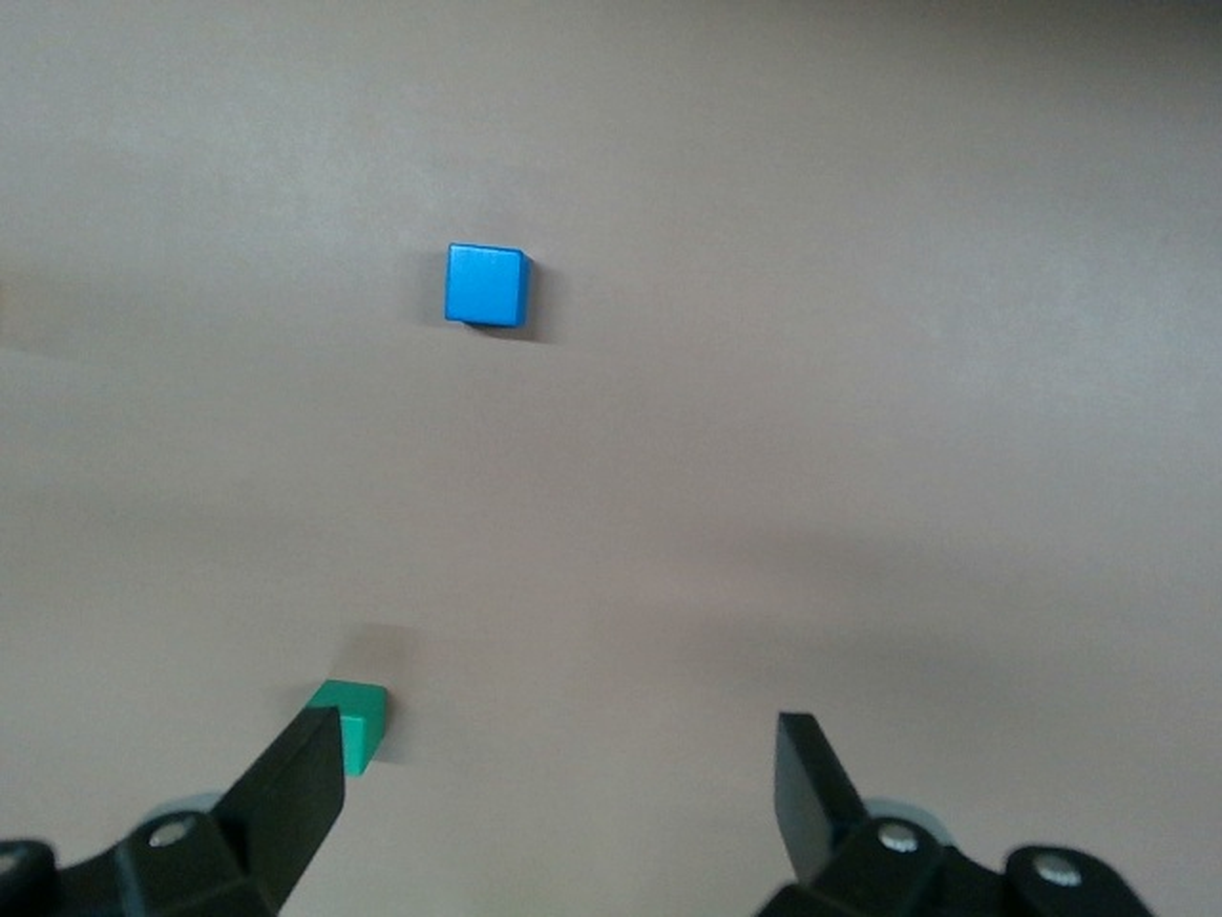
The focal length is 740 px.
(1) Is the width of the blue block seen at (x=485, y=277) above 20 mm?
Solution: Yes.
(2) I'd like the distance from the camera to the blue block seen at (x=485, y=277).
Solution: 48.6 cm.
